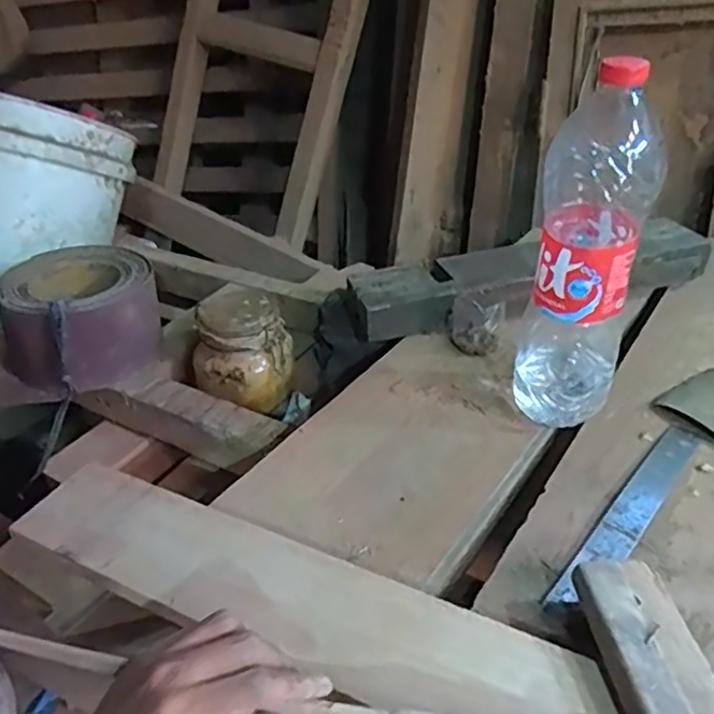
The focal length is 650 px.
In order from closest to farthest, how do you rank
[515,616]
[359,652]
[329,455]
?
[359,652] → [515,616] → [329,455]

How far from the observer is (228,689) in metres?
0.327

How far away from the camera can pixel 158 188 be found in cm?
135.7

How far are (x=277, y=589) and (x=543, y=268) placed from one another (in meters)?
0.317

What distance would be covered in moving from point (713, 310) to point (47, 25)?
1450 millimetres

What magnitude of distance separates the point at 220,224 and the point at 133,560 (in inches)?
41.78

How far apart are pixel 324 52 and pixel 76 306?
661 millimetres

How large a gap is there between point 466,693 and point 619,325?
18.58 inches

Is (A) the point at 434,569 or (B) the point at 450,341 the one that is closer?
(A) the point at 434,569

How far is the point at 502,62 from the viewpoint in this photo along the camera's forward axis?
1.009m

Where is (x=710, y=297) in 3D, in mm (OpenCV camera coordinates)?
(425, -73, 797)

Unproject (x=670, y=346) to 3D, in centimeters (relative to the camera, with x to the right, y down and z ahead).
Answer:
(33.9, -1.2, 71.7)

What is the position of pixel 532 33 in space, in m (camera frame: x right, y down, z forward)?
(0.266, -0.490, 0.971)

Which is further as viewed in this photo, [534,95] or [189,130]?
[189,130]

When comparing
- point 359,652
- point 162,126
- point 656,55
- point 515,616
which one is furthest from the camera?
point 162,126

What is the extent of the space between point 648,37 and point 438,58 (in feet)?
0.998

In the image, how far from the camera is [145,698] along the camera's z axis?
0.320 m

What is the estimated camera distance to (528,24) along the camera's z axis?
973 mm

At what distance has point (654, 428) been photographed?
606 millimetres

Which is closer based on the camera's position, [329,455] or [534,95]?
[329,455]

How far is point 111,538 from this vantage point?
0.499m

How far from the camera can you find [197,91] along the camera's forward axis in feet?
4.399

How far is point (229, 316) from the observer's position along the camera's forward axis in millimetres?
737
